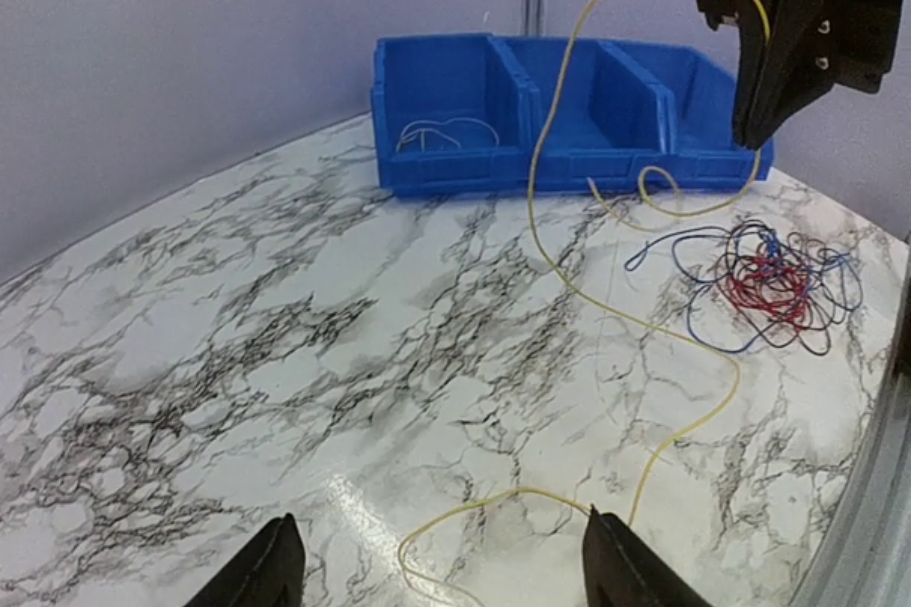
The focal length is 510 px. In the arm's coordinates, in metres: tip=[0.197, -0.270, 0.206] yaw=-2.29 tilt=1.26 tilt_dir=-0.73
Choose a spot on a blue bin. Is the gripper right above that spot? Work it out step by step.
Blue bin: at (444, 172)
Where the gripper would land: below the image
Gap right in the image ≈ 0.007 m
Gap up in the image ≈ 0.402 m
Image right, in the arm's axes = (cos(yaw), sin(yaw)) = (cos(-2.29), sin(-2.29)) = (-0.659, -0.752)
Image up, in the arm's axes = (-sin(yaw), cos(yaw)) = (0.752, -0.659)
Move = gap right * image right + gap up * image up = 0.007 * (-0.659, -0.752) + 0.402 * (0.752, -0.659) = (0.298, -0.270) m
Goal = tip + move = (0.197, -0.270) + (0.298, -0.270) = (0.495, -0.540) m
Distance to move = sqrt(0.298^2 + (-0.270)^2) = 0.402 m
Lined up (within 0.02 m)? 0.402 >= 0.02, so no
